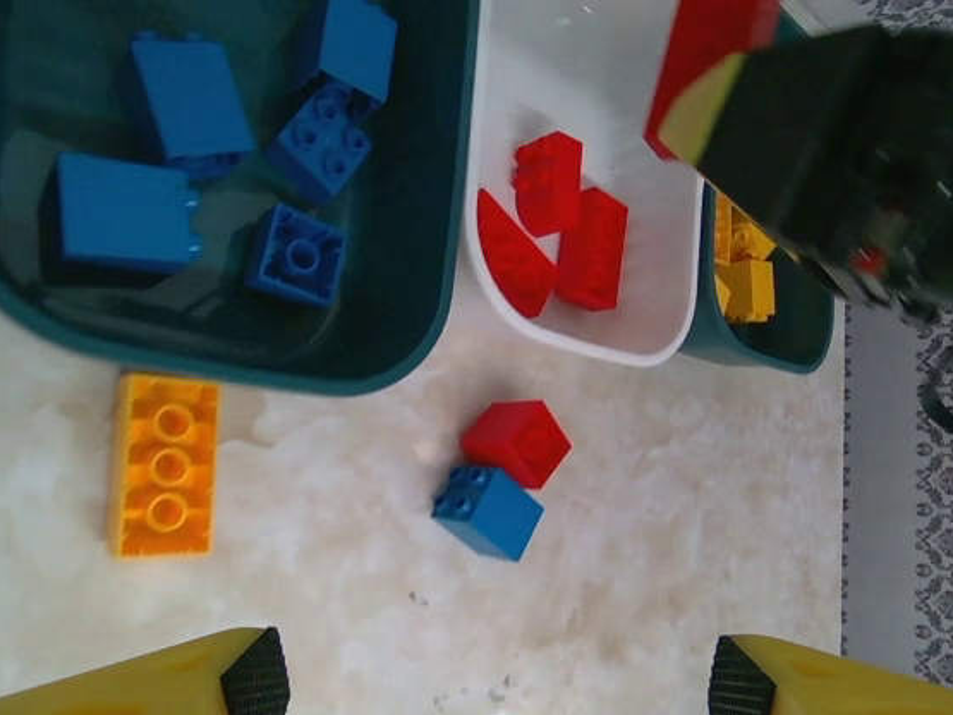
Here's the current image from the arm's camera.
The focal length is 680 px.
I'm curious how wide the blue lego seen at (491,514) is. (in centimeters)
5.0 centimeters

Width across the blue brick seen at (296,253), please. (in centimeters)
3.5 centimeters

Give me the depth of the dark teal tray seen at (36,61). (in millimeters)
233 millimeters

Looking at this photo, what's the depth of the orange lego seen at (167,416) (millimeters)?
241 millimeters

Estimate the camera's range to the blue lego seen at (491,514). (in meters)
0.323 meters

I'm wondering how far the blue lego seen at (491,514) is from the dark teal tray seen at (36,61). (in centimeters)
24.9 centimeters

